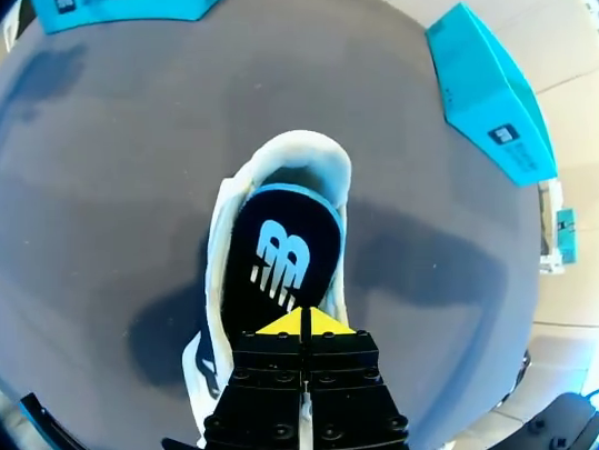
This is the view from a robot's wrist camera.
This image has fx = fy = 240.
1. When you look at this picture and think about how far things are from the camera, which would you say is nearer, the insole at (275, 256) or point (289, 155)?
point (289, 155)
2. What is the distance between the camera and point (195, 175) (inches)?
7.4 inches
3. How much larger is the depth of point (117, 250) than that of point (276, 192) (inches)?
2.2 inches
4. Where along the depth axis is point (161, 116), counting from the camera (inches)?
7.1 inches
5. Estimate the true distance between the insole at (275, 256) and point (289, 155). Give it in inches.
2.0 inches
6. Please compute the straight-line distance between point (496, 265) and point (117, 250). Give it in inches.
22.5 inches
